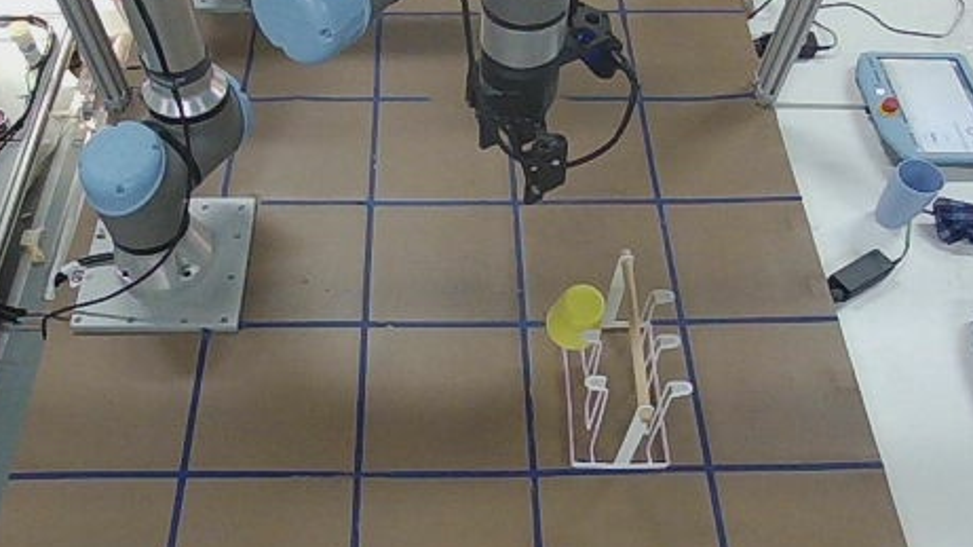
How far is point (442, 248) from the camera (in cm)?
125.4
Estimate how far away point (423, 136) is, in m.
1.37
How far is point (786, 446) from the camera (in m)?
1.08
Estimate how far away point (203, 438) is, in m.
1.09
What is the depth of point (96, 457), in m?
1.08
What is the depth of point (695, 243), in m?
1.25
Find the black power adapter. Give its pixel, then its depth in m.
(868, 267), 1.296 m
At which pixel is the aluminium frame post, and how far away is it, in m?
(794, 32), 1.273 m
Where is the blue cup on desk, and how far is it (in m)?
(910, 186), 1.298 m
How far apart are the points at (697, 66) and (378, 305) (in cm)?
78.5
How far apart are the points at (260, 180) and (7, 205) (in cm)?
122.5
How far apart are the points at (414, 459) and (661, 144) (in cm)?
72.3
